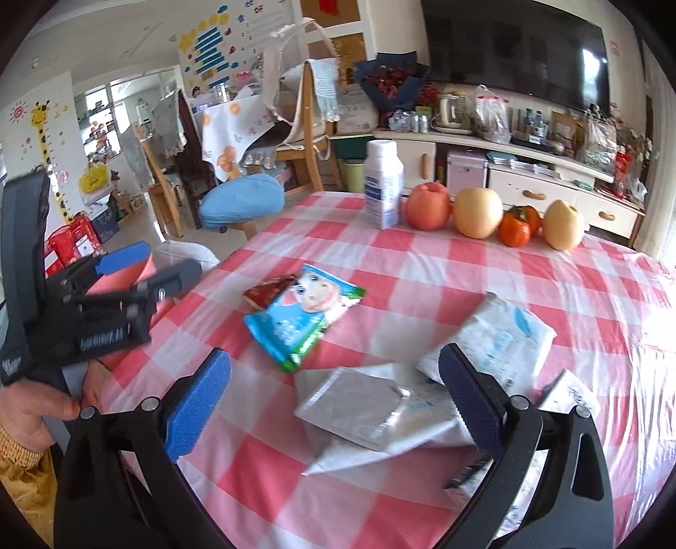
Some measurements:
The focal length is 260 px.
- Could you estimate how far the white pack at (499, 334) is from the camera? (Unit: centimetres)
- 19.3 centimetres
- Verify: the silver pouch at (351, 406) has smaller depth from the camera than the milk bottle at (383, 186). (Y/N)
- Y
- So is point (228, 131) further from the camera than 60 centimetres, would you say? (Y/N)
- Y
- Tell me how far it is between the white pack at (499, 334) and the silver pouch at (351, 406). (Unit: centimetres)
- 14.4 centimetres
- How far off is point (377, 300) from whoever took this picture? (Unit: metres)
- 0.282 metres
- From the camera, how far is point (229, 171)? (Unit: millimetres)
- 1267 millimetres
